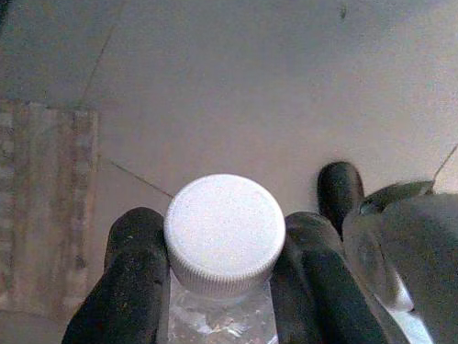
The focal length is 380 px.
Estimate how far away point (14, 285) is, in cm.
78.6
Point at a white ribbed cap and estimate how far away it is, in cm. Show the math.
Position in the image: (225, 229)
Edges: (214, 174), (237, 295)
Apparent size = sqrt((237 - 214)^2 + (295 - 174)^2) = 123 px
Physical size: about 3.0 cm
Depth = focal length * physical size / apparent size = 380 * 3.0 / 123 = 9.3 cm
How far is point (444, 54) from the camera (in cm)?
57.2
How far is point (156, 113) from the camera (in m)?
0.674
